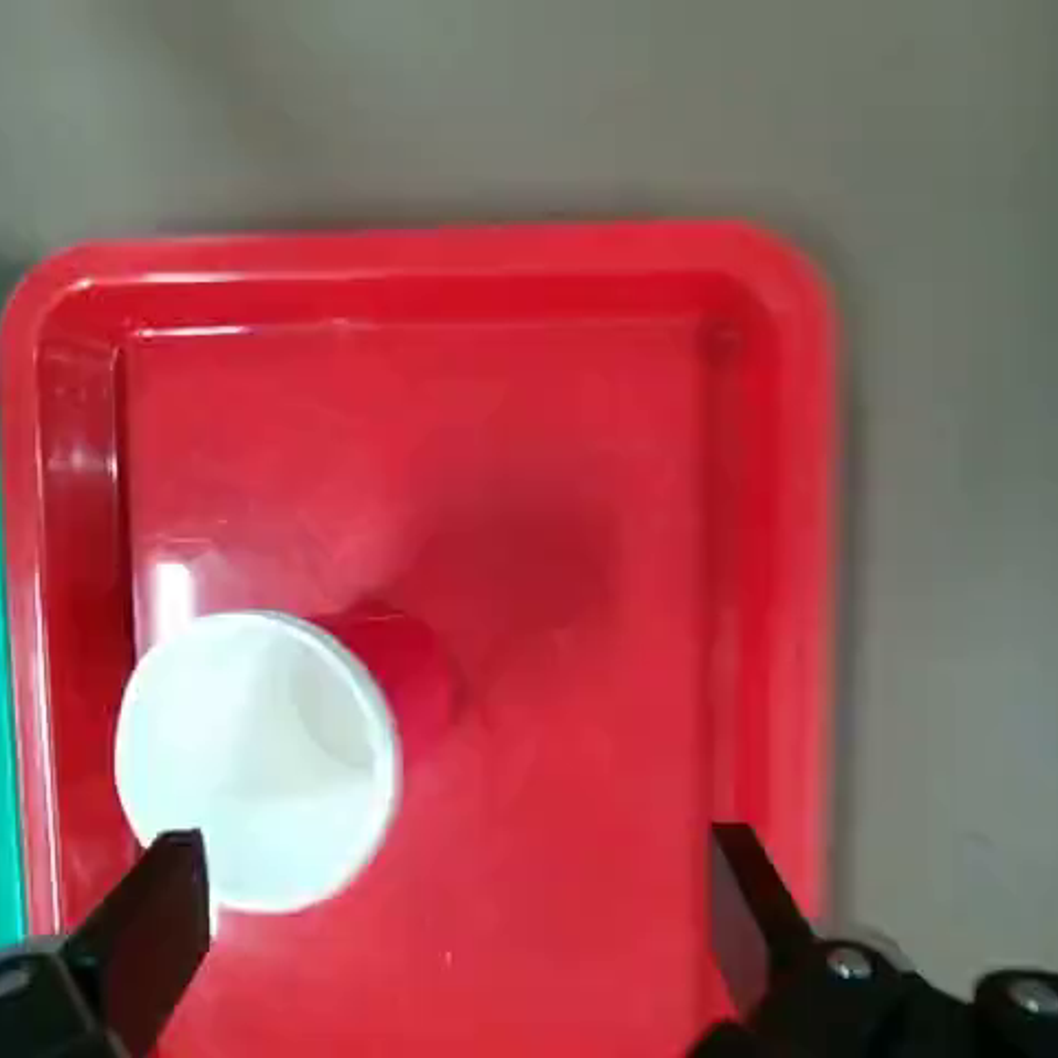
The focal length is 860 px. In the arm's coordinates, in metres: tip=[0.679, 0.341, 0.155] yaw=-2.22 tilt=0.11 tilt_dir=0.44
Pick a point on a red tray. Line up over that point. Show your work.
Red tray: at (536, 439)
Where the gripper would land: (531, 662)
Offset right in the picture: about 0.003 m
Offset up in the picture: about 0.077 m
Picture right, in the arm's axes = (cos(yaw), sin(yaw)) = (cos(-2.22), sin(-2.22)) = (-0.605, -0.797)
Picture up, in the arm's axes = (-sin(yaw), cos(yaw)) = (0.797, -0.605)
Move = offset right * picture right + offset up * picture up = 0.003 * (-0.605, -0.797) + 0.077 * (0.797, -0.605) = (0.060, -0.049) m
New position = tip + move = (0.679, 0.341) + (0.060, -0.049) = (0.739, 0.292) m
Length of the move = sqrt(0.060^2 + (-0.049)^2) = 0.077 m
Already lined up (within 0.02 m)? 0.077 >= 0.02, so no
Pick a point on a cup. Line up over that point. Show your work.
Cup: at (261, 717)
Where the gripper would land: (531, 662)
Offset right in the picture: about -0.054 m
Offset up in the picture: about 0.009 m, ignoring height (the point only appears below the landing spot because of the viewpoint)
Picture right, in the arm's axes = (cos(yaw), sin(yaw)) = (cos(-2.22), sin(-2.22)) = (-0.605, -0.797)
Picture up, in the arm's axes = (-sin(yaw), cos(yaw)) = (0.797, -0.605)
Move = offset right * picture right + offset up * picture up = -0.054 * (-0.605, -0.797) + 0.009 * (0.797, -0.605) = (0.040, 0.038) m
New position = tip + move = (0.679, 0.341) + (0.040, 0.038) = (0.719, 0.379) m
Length of the move = sqrt(0.040^2 + 0.038^2) = 0.055 m
Already lined up (within 0.02 m)? 0.055 >= 0.02, so no
